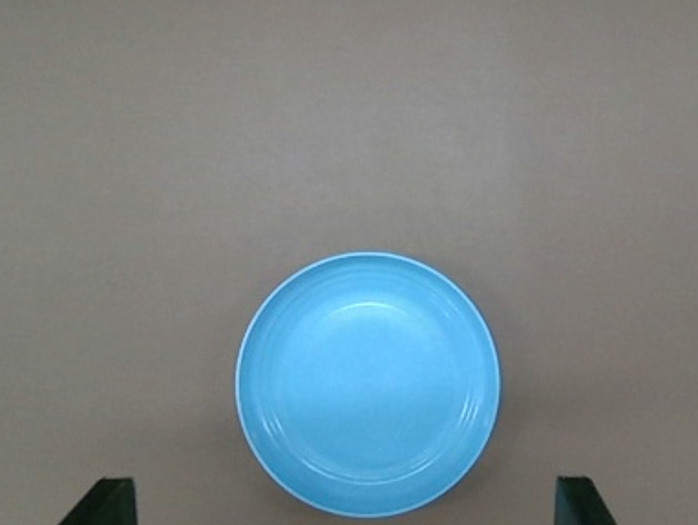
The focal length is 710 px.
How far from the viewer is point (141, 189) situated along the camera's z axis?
1.885ft

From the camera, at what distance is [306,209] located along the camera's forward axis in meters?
0.568

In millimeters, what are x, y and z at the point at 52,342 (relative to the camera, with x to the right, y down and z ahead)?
(-234, 63, 578)

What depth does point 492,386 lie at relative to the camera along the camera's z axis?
0.541m

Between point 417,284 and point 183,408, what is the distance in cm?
20.8

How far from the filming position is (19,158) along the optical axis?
58.0 centimetres

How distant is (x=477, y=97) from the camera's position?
56.0 centimetres

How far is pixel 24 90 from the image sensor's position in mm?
580

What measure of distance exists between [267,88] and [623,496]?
0.430 m

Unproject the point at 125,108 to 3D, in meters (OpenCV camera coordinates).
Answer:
(-0.180, -0.124, 0.576)

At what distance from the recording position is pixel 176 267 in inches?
22.54

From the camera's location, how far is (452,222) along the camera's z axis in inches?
22.09

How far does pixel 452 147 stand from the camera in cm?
56.1

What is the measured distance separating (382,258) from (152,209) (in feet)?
0.621

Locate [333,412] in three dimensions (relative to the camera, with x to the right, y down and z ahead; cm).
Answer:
(-1.1, 11.5, 55.7)

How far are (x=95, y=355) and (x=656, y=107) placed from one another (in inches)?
19.33

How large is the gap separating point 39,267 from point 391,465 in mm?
319

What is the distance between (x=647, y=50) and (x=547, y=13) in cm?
8.7
